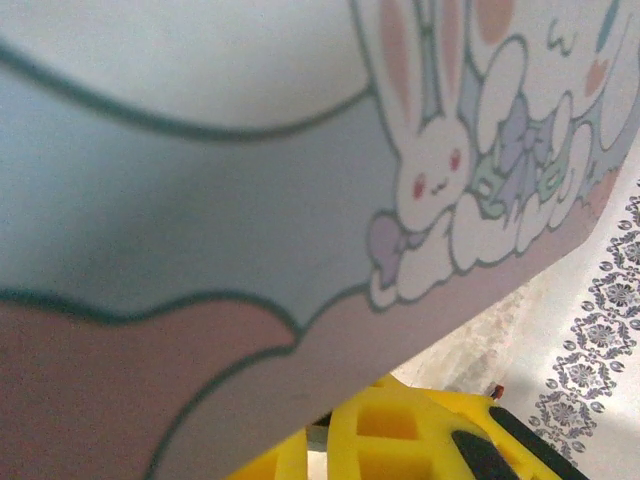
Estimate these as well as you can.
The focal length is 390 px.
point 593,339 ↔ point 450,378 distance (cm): 31.7
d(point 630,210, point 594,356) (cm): 20.2
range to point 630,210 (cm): 52.2
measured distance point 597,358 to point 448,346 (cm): 35.5
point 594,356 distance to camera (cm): 52.0
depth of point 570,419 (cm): 52.4
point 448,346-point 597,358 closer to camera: point 448,346
